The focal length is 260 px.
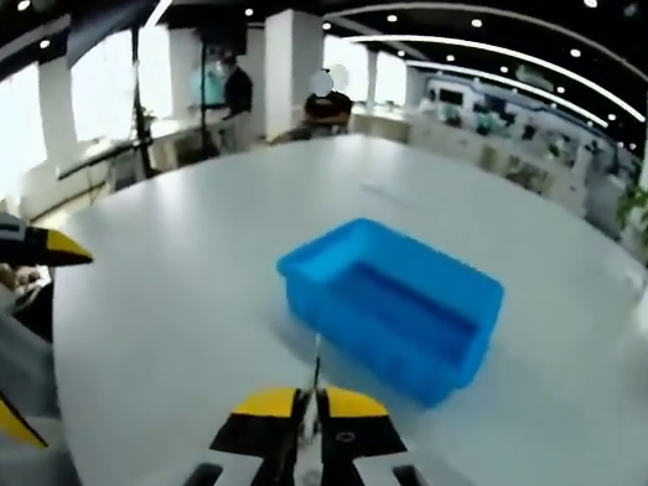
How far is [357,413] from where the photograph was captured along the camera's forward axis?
3.01 inches

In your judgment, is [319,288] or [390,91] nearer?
[319,288]

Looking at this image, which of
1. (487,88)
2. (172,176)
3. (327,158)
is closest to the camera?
(172,176)

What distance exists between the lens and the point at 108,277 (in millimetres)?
253

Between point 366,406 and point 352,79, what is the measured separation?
5380mm

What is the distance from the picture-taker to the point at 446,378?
0.13 meters

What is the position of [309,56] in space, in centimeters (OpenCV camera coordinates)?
(-17.3, -271.9, 311.4)

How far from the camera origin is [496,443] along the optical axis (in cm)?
12.0

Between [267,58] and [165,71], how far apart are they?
61.61 inches

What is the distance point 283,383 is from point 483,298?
0.19m

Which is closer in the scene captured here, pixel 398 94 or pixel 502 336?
pixel 502 336

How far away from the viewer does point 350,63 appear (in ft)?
13.60

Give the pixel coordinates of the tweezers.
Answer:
[314,377]

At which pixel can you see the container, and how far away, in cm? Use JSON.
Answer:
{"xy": [394, 301], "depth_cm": 24.9}

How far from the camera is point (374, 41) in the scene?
13.320 ft

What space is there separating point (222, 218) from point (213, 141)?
203.8 cm

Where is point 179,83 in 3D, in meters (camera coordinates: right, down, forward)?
(-2.155, -2.485, 3.022)

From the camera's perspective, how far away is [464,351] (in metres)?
0.20

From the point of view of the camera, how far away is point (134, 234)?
34.1 cm
